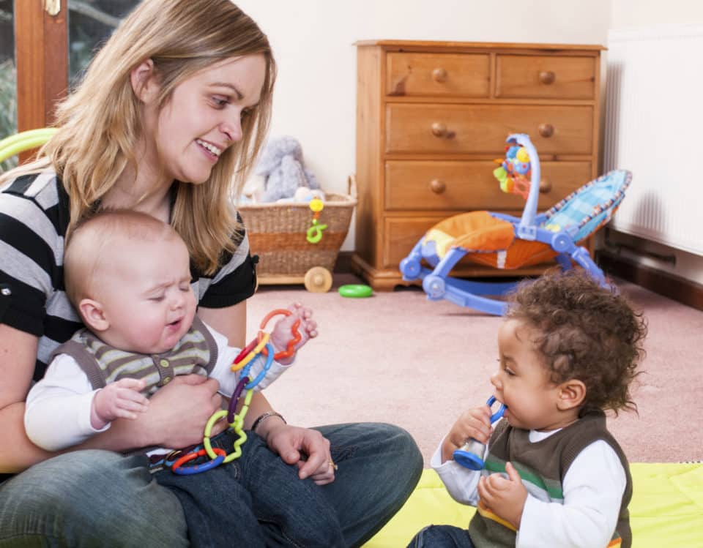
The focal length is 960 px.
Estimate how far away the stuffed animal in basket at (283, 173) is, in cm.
379.7
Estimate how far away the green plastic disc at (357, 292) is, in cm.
362.5
